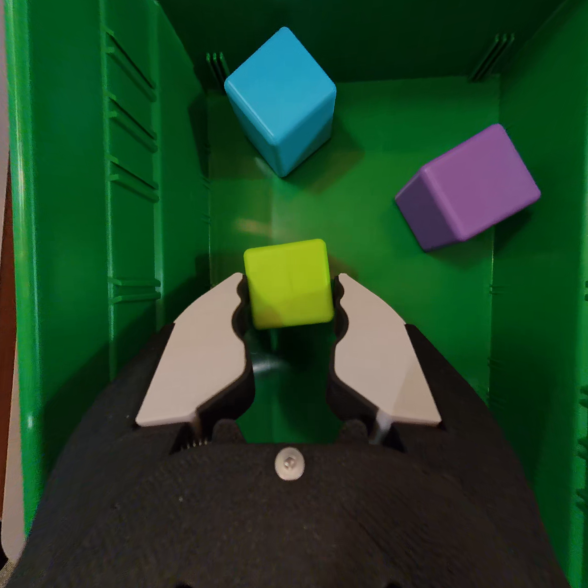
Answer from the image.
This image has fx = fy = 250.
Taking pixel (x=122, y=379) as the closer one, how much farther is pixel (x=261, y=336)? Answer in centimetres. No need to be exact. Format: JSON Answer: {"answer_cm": 10}
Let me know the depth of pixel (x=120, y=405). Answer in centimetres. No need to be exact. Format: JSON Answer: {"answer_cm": 6}
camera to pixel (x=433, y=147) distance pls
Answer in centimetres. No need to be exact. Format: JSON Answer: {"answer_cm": 16}
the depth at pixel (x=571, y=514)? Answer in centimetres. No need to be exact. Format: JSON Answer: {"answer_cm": 11}
